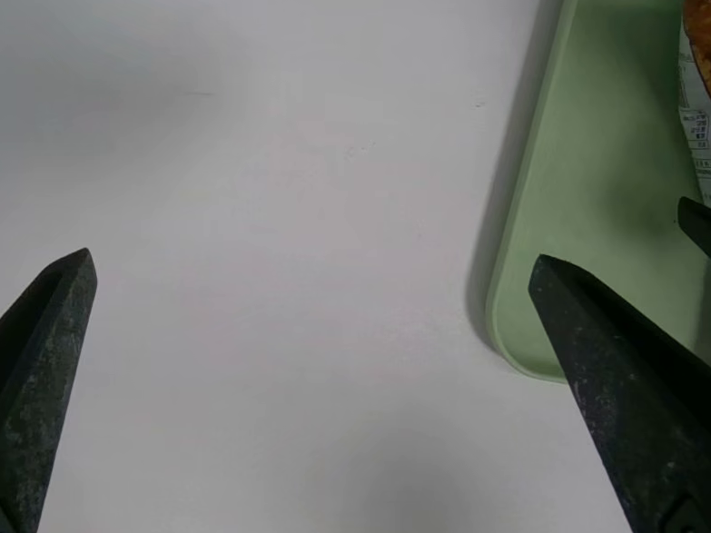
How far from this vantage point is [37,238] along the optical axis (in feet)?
0.78

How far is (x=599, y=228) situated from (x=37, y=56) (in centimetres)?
26.8

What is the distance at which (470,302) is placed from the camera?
0.29 m

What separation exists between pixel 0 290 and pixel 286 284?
0.13 metres

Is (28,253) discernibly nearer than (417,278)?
Yes

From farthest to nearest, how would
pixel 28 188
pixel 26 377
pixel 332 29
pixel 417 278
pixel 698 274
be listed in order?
pixel 698 274
pixel 417 278
pixel 332 29
pixel 28 188
pixel 26 377

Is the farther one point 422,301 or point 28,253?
point 422,301

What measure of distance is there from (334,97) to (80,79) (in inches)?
4.34

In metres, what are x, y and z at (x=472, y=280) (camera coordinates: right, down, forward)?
(0.054, 0.007, 0.290)

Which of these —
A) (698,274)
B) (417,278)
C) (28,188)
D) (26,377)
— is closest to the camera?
(26,377)

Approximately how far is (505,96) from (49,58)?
0.20m

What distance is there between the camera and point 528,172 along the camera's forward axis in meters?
0.28

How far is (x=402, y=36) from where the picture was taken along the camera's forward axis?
269 mm

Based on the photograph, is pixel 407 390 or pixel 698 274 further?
pixel 698 274

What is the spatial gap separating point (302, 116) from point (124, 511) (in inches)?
7.96

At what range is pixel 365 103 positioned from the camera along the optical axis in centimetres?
26.8

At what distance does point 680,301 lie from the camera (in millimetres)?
318

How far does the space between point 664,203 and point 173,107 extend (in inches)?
9.34

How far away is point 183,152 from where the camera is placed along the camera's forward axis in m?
0.25

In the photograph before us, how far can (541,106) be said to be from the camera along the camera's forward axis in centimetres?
28.4

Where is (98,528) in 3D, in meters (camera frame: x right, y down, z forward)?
(-0.122, 0.125, 0.259)

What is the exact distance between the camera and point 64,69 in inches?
9.23

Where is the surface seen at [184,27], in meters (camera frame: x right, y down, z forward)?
(-0.073, -0.102, 0.245)
